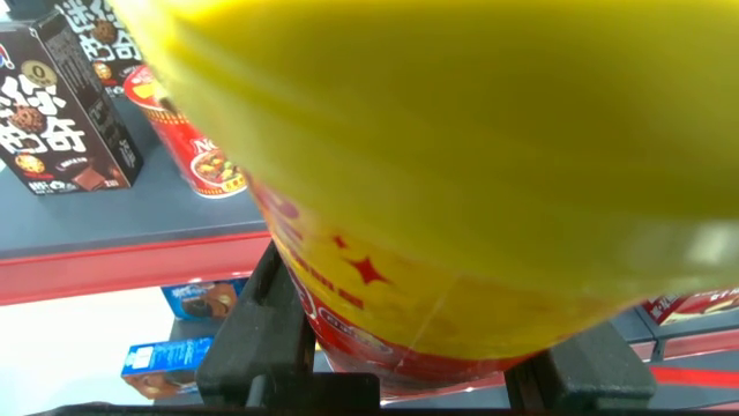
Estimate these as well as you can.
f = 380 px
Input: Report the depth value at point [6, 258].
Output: Roughly 0.315 m.
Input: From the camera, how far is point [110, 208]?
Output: Roughly 0.340 m.
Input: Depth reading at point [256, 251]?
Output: Roughly 0.329 m.
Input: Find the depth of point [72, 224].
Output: Roughly 0.329 m.
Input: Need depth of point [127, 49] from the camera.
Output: Roughly 0.422 m.
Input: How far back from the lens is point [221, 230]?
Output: Roughly 0.326 m.
